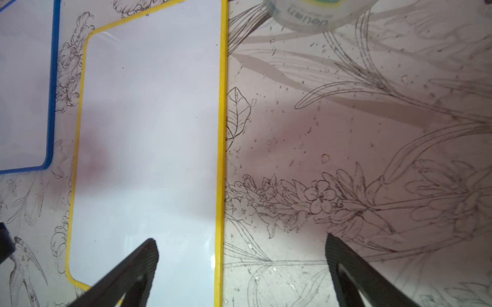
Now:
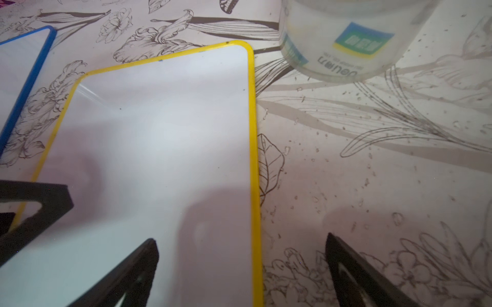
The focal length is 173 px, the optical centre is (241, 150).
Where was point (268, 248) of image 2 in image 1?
[233, 174]
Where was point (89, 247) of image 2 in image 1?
[124, 168]
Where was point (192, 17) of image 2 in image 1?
out of view
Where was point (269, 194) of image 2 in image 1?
[236, 138]
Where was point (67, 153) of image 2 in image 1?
[97, 102]
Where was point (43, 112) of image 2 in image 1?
[72, 66]
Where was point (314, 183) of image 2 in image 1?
[270, 130]
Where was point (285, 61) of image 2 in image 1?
[264, 7]
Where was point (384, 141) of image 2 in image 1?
[334, 95]
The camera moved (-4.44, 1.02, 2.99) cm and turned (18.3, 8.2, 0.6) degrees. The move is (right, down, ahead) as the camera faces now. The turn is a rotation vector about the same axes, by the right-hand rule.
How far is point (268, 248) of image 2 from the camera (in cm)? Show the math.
In image 1: (233, 174)
Lens distortion: small, but non-square pixels can throw off triangulation
Estimated depth ≈ 10.5 cm
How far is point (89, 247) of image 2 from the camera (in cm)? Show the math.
In image 1: (124, 168)
Lens distortion: small, but non-square pixels can throw off triangulation
Estimated depth ≈ 13.0 cm
